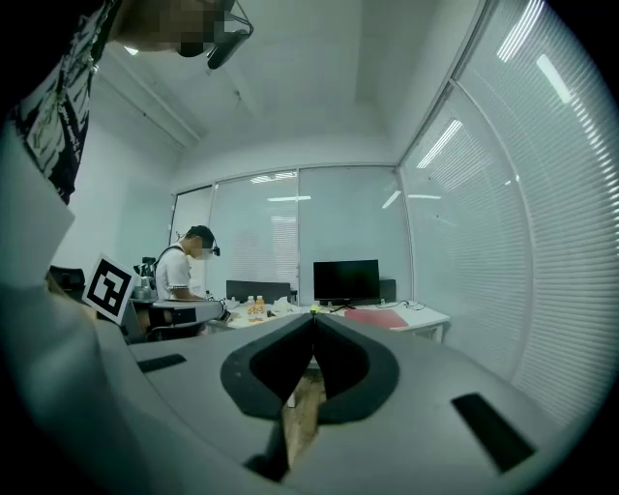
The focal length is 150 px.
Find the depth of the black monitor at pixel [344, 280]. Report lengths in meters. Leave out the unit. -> 1.346
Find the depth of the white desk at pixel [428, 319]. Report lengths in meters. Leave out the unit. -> 0.854
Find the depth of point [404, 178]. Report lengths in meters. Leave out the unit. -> 1.498
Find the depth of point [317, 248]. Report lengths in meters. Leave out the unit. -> 1.600
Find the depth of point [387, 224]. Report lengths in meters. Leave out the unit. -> 1.541
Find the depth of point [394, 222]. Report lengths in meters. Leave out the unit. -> 1.535
